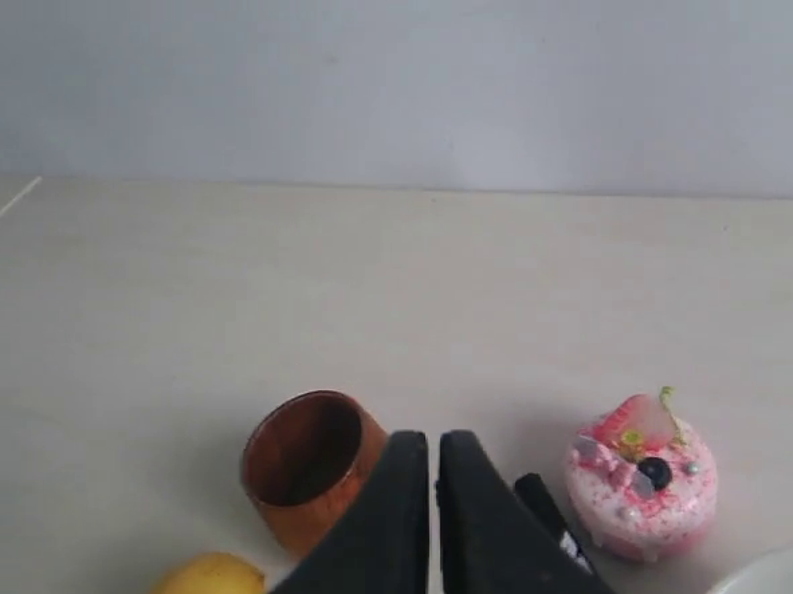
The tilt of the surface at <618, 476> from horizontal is 30°.
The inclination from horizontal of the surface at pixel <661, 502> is 19°.
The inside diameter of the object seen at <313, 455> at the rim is 64mm.
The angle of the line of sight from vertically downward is 50°.
